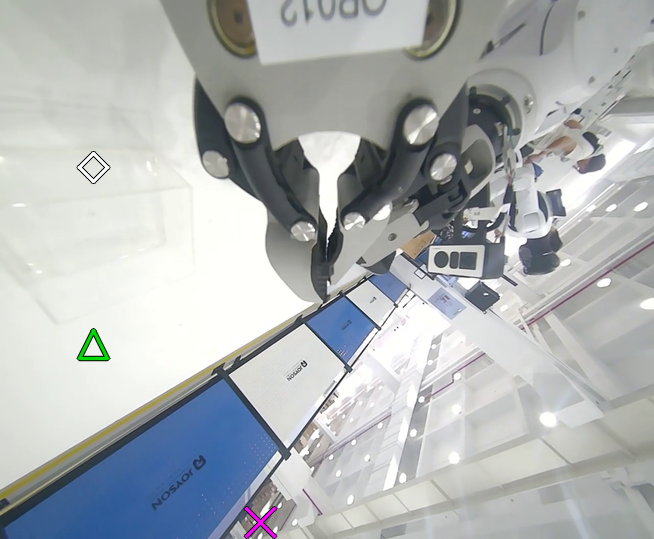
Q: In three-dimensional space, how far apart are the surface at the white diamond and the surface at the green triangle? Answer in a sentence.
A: distance from the surface at the white diamond to the surface at the green triangle is roughly 0.197 meters
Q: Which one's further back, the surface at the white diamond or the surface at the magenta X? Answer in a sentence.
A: Comparing the surface at the white diamond with the surface at the magenta X, the object at greater depth is the surface at the magenta X.
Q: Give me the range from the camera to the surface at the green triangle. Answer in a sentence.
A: Seen from the camera, the surface at the green triangle lies at a depth of 0.245 meters.
